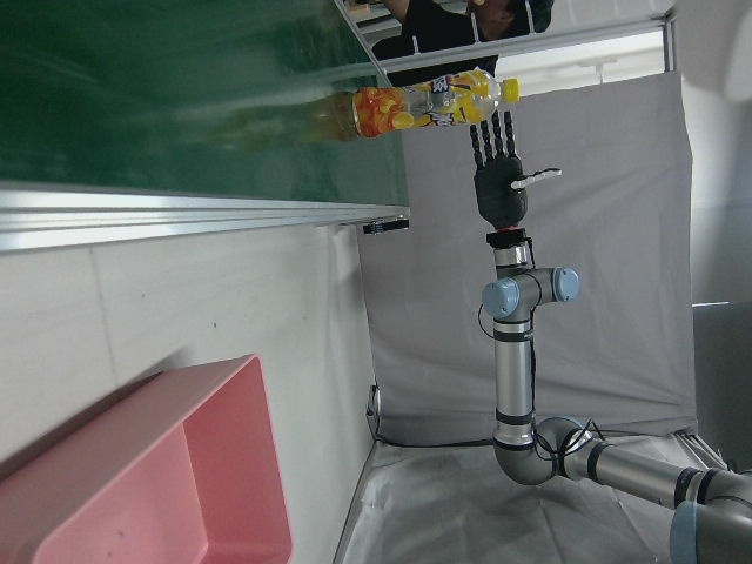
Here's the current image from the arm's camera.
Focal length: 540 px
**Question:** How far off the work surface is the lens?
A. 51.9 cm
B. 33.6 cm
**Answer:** B. 33.6 cm

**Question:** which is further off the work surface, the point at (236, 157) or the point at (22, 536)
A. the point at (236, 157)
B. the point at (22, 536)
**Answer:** A. the point at (236, 157)

